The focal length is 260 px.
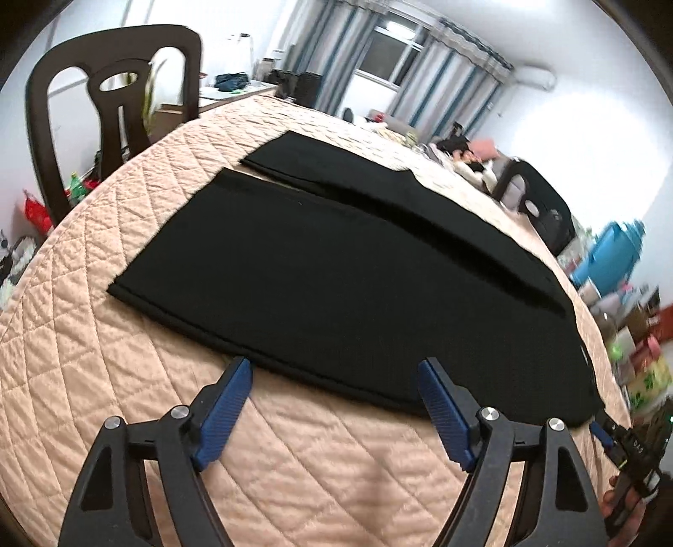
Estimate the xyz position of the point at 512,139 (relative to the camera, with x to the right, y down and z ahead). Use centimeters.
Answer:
(261.8, -217.1, 257.8)

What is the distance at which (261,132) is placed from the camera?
1.037 ft

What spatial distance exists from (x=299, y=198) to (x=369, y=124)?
1786 millimetres

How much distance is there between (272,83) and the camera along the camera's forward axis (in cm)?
249.7

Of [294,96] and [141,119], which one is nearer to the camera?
[141,119]

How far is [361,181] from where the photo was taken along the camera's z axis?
0.288 meters

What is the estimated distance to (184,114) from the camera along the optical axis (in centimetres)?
41.5

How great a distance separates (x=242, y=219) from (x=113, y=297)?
111mm

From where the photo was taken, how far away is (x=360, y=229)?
227mm

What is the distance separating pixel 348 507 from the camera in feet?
0.304

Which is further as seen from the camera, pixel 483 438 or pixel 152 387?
pixel 152 387

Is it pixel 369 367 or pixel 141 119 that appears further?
pixel 141 119

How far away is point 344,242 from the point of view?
0.206 meters

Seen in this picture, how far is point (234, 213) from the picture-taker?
0.186 metres

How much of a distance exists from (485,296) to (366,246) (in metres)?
0.140

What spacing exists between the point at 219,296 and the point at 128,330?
0.058 metres

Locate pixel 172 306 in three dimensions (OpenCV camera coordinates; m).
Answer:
(-0.088, 0.009, 0.123)
